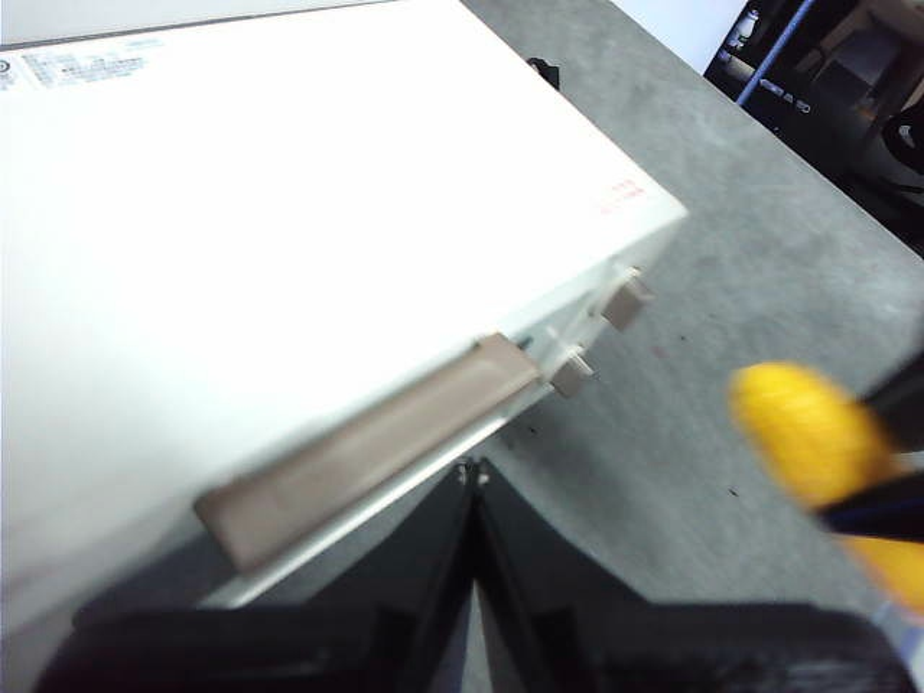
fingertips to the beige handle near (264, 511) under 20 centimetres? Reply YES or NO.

YES

